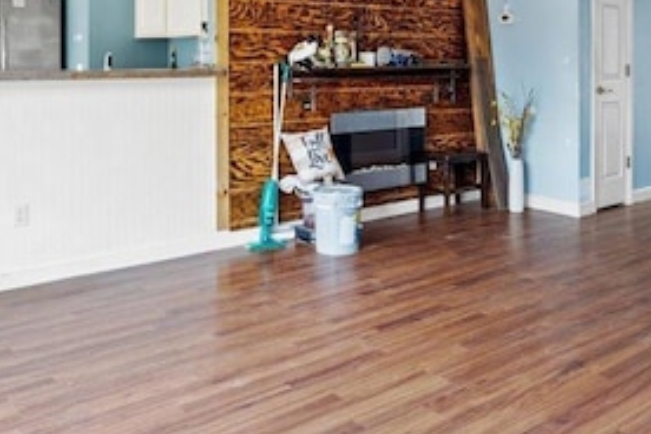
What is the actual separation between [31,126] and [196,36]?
3.14 m

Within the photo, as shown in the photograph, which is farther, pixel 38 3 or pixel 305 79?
pixel 38 3

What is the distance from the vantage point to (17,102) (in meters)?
3.74

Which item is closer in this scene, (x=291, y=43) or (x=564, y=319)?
(x=564, y=319)

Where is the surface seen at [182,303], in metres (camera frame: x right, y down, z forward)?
(-0.68, 0.40, 3.62)

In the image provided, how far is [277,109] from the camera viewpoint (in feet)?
15.6

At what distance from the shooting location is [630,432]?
2329 mm

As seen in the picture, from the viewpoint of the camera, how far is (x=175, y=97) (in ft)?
14.2

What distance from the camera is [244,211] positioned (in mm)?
4727

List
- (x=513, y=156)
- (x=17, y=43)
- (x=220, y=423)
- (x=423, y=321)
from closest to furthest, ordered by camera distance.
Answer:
(x=220, y=423) < (x=423, y=321) < (x=513, y=156) < (x=17, y=43)

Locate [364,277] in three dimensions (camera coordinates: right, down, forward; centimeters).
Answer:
(21, 31, 401)

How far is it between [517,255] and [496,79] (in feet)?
6.89

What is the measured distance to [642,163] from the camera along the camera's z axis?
625cm

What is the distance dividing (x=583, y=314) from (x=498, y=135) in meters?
2.77

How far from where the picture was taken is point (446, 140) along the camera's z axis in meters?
5.92

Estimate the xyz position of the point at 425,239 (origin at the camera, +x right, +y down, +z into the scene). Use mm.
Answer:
(656, 129, 4840)

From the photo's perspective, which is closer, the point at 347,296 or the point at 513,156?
the point at 347,296

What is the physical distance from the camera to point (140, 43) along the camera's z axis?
7.30 m

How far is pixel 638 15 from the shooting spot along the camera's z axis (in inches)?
236

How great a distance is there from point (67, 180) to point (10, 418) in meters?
1.76

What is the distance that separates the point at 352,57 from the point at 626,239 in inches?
85.3

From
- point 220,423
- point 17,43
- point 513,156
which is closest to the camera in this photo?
point 220,423

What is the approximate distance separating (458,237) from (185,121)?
193cm
